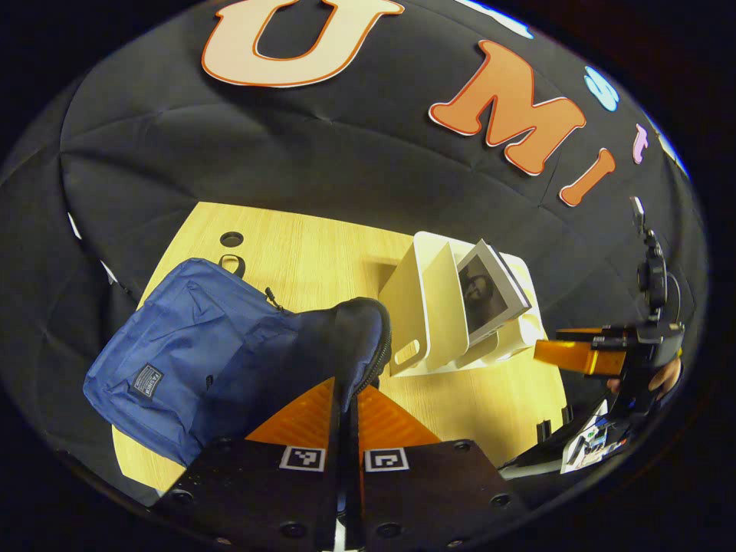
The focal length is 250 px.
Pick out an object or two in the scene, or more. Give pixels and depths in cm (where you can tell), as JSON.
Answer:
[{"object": "bookshelf", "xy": [425, 307]}, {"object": "wooden table", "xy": [310, 261], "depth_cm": 55.0}, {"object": "leaning book", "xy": [487, 291], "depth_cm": 39.6}, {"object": "blue schoolbag", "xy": [180, 368], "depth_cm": 21.9}]

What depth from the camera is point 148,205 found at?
42.4 cm

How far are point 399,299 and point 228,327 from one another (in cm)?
30.2

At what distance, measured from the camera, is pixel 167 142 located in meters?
0.307

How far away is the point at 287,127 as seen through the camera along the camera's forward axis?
14.83 inches

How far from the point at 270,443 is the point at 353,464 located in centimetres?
3.1

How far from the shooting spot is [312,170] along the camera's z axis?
0.492 metres

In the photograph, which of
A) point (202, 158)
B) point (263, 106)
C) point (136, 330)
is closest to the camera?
point (136, 330)

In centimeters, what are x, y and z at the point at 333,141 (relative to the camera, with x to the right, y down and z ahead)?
(-6.0, -30.6, 42.0)

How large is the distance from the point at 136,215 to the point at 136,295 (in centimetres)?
45.0

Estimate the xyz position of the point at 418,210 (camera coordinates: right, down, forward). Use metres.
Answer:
(0.142, -0.202, 0.640)

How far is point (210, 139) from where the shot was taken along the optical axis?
35.4 centimetres

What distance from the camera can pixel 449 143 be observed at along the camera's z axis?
0.431m

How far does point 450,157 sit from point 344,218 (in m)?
0.337

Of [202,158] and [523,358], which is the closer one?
[202,158]

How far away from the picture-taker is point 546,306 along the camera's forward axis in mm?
1183

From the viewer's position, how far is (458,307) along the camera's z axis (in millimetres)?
417

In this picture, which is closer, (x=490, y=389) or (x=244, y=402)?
(x=244, y=402)
